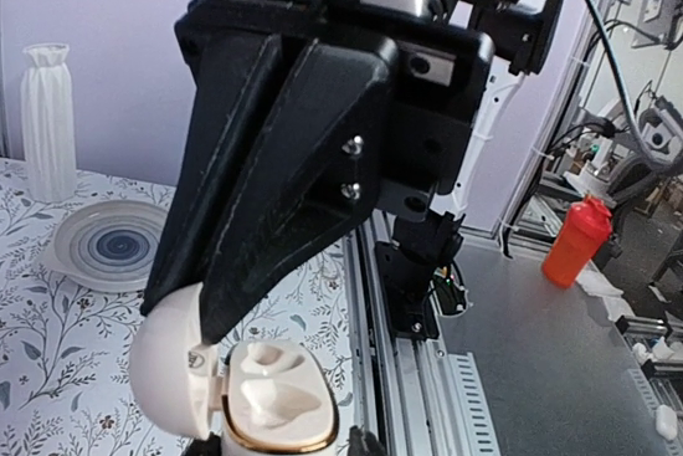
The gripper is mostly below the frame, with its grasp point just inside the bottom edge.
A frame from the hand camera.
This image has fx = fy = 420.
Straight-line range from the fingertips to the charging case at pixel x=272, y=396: 20 mm.
